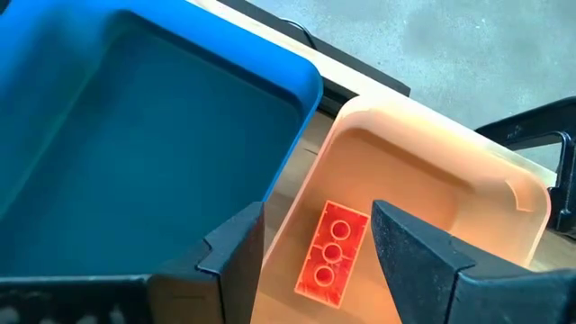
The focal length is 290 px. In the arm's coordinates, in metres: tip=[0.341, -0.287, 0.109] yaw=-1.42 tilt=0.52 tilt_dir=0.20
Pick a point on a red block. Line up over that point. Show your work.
Red block: at (343, 224)
Where the gripper would land: (311, 211)
Gap right in the image ≈ 0.022 m
Gap up in the image ≈ -0.009 m
Image right, in the arm's axes = (cos(yaw), sin(yaw)) = (cos(-1.42), sin(-1.42)) = (0.150, -0.989)
Image up, in the arm's axes = (-sin(yaw), cos(yaw)) = (0.989, 0.150)
Move = gap right × image right + gap up × image up = 0.022 × (0.150, -0.989) + (-0.009) × (0.989, 0.150) = (-0.006, -0.023) m
Target = tip + move = (0.341, -0.287) + (-0.006, -0.023) = (0.335, -0.310) m
Length of the move = √((-0.006)² + (-0.023)²) = 0.024 m
Already lined up (within 0.02 m)? 0.024 ≥ 0.02, so no
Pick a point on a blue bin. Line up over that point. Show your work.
Blue bin: at (158, 103)
Where the gripper would land: (311, 211)
Gap right in the image ≈ -0.122 m
Gap up in the image ≈ 0.083 m
Image right, in the arm's axes = (cos(yaw), sin(yaw)) = (cos(-1.42), sin(-1.42)) = (0.150, -0.989)
Image up, in the arm's axes = (-sin(yaw), cos(yaw)) = (0.989, 0.150)
Move = gap right × image right + gap up × image up = -0.122 × (0.150, -0.989) + 0.083 × (0.989, 0.150) = (0.064, 0.133) m
Target = tip + move = (0.341, -0.287) + (0.064, 0.133) = (0.405, -0.154) m
Length of the move = √(0.064² + 0.133²) = 0.148 m
Already lined up (within 0.02 m)? 0.148 ≥ 0.02, so no
